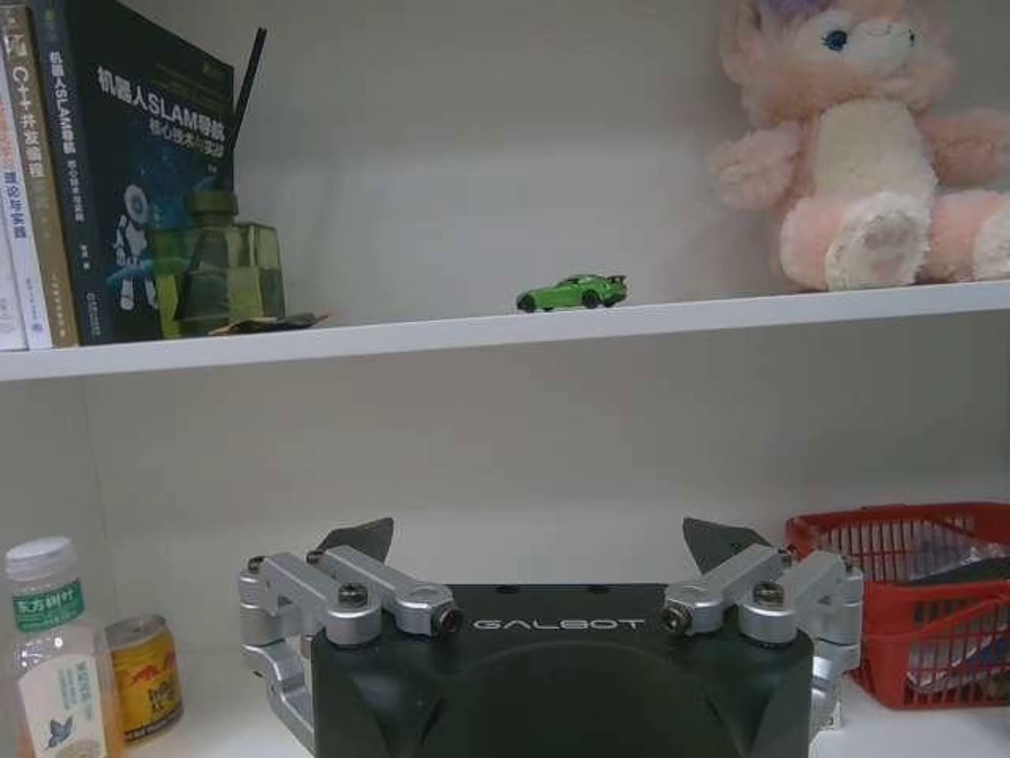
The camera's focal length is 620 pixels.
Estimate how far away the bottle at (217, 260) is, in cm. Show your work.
Actual size ≈ 9.8 cm
Edges: (155, 270), (278, 252)
Apparent size = √((278 - 155)² + (270 - 252)²) = 124 px
Distance = focal length · actual size / apparent size = 620 · 9.8 / 124 = 49.0 cm
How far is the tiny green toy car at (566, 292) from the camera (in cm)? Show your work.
Actual size ≈ 7.8 cm
Edges: (519, 296), (626, 289)
Apparent size = √((626 - 519)² + (296 - 289)²) = 107 px
Distance = focal length · actual size / apparent size = 620 · 7.8 / 107 = 45.2 cm
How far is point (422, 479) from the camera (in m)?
0.653
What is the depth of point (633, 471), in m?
0.649
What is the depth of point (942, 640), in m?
0.480
